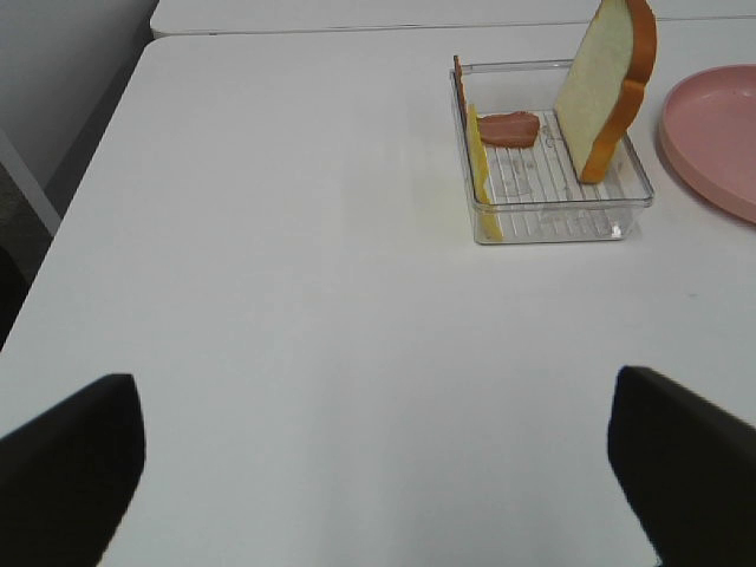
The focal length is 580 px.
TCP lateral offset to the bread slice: right by 18.7 cm
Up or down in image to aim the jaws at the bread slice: up
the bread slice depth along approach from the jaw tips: 38.7 cm
